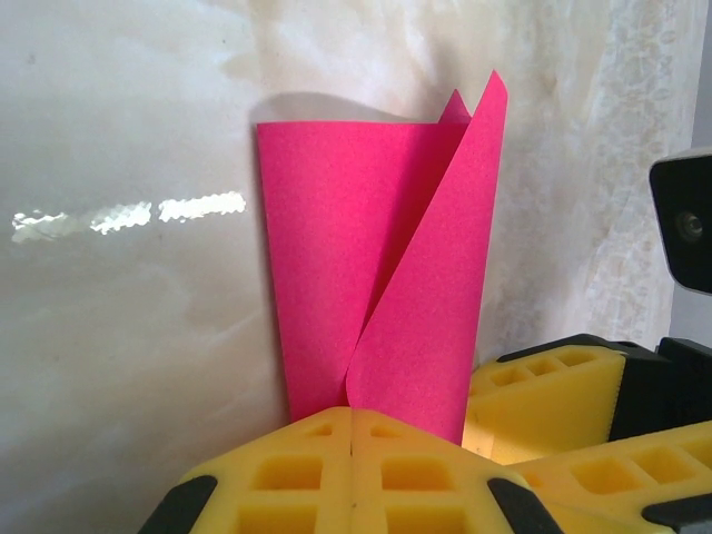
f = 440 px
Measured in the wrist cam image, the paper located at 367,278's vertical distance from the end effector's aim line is 1.2 in up.
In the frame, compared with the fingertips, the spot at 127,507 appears lower.
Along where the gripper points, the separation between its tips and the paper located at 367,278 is 0.6 in.
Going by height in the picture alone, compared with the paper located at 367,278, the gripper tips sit lower.
